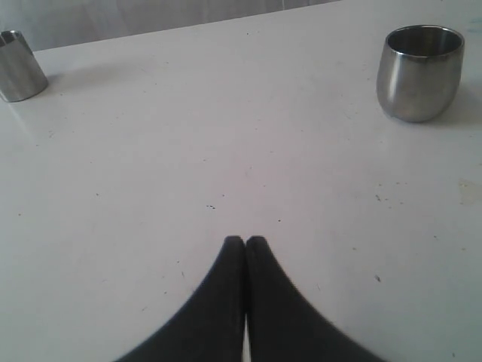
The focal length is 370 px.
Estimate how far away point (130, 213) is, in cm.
32.7
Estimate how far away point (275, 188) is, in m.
0.328
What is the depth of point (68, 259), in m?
0.296
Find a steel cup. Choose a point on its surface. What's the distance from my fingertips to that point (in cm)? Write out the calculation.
Where the fingertips would meet: pixel (244, 263), depth: about 12.0 cm
Steel cup: pixel (418, 72), depth: about 33.4 cm
Forward = object depth - fingertip depth = 33.4 - 12.0 = 21.4 cm
Right of the fingertips: about 15.8 cm
Down from the fingertips: about -11.4 cm
Straight-line distance = sqrt(forward^2 + right^2 + down^2) = sqrt(21.4^2 + 15.8^2 + (-11.4)^2) = 28.9 cm
